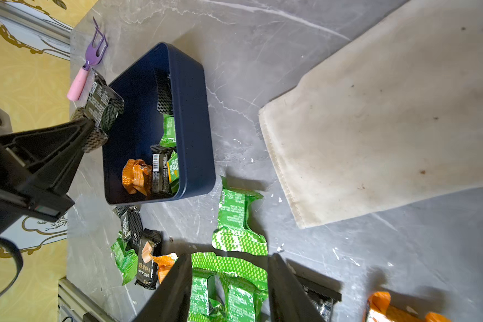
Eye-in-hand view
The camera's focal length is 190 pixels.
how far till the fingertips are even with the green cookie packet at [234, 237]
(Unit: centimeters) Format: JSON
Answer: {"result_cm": 10.0}
